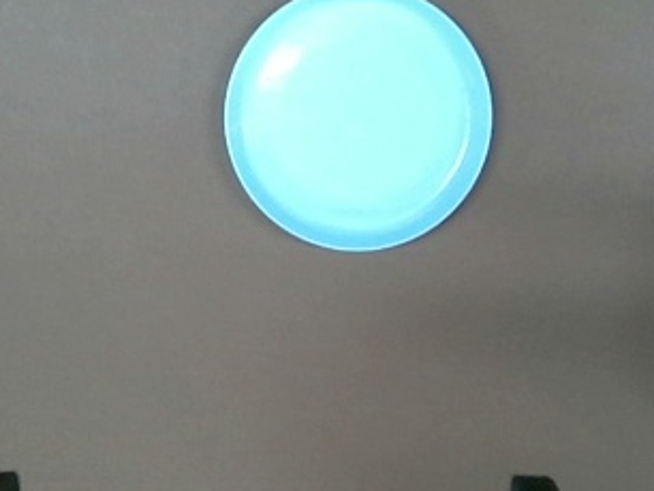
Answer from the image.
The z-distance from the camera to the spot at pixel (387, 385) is 0.625 m.
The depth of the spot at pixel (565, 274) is 0.605 m.
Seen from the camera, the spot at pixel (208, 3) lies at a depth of 0.583 m.
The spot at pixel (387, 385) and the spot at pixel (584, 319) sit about 0.152 m from each other.
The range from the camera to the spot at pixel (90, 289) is 0.623 m.
